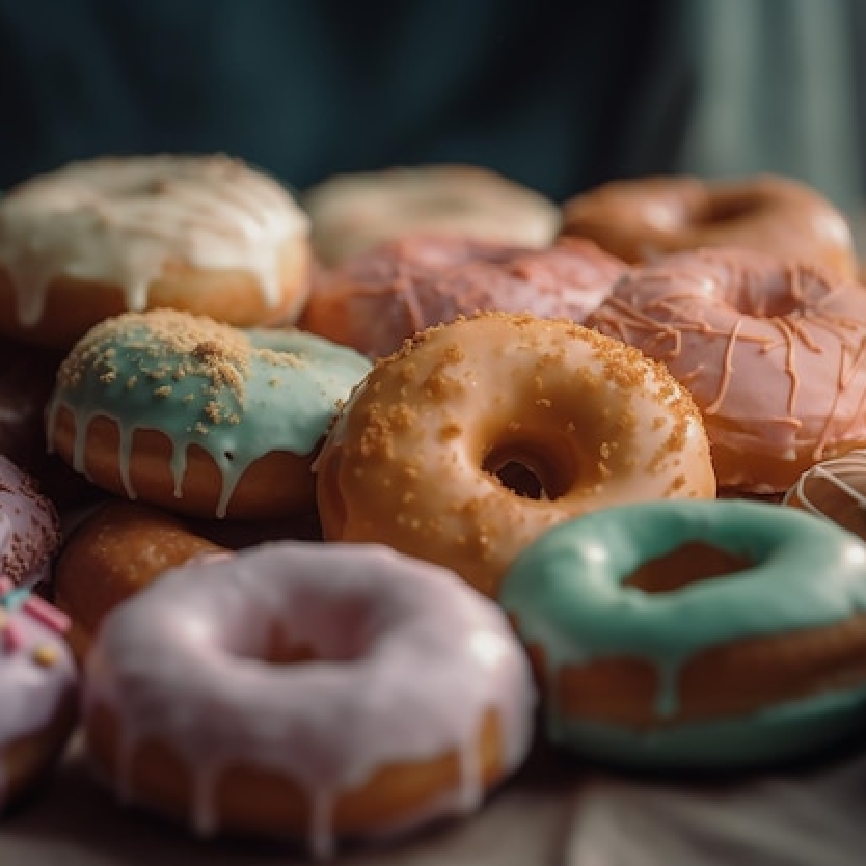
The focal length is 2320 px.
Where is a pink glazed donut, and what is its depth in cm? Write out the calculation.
Pixel: (308, 692)
Endpoints: (88, 692), (532, 696)
Apparent size = sqrt((532 - 88)^2 + (696 - 692)^2) = 444 px
True size ≈ 8.9 cm
Depth = focal length * true size / apparent size = 2320 * 8.9 / 444 = 46.5 cm
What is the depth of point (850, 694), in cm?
48.5
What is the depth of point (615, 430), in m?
0.55
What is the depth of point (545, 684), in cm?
48.9
